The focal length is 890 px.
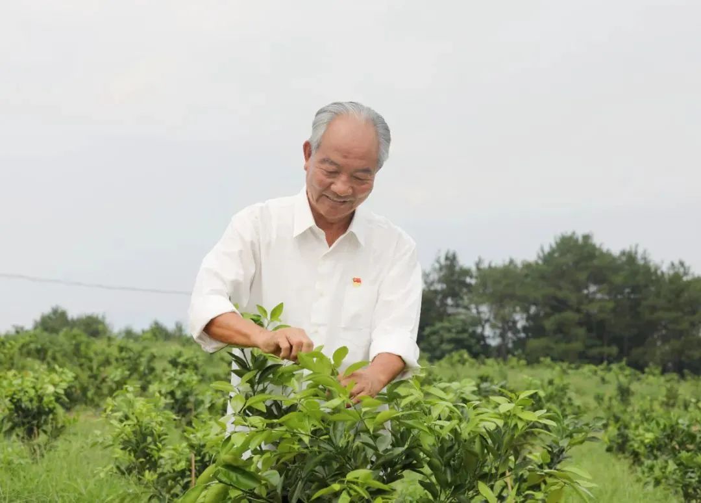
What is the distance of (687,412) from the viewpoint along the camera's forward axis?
1109 centimetres

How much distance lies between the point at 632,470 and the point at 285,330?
6.97 meters

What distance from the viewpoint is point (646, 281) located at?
117 ft

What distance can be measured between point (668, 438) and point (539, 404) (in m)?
1.27

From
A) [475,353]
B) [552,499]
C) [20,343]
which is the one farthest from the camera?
[475,353]

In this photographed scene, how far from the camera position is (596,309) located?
36.3 metres

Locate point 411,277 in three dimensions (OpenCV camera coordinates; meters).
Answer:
(0.25, 0.11, 3.64)

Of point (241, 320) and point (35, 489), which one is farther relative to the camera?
point (35, 489)

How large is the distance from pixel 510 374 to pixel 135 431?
35.2ft

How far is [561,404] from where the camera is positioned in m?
11.5

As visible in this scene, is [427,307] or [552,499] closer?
[552,499]

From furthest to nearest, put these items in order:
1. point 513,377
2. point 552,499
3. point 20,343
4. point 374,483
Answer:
1. point 513,377
2. point 20,343
3. point 552,499
4. point 374,483

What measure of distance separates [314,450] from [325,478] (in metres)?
0.12

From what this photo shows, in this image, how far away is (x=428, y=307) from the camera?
34719 millimetres

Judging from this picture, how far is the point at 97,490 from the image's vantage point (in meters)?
5.75

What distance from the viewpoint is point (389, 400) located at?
113 inches

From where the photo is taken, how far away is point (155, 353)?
1235 centimetres

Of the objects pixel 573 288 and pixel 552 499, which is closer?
pixel 552 499

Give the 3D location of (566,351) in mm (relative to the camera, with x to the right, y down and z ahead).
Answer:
(8582, 3950, 35438)

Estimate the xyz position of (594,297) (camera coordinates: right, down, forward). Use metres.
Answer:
(10.10, 1.92, 37.03)

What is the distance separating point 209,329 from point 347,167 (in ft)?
2.50

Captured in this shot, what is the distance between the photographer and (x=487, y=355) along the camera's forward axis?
107ft

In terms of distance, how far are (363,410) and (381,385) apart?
1.31ft
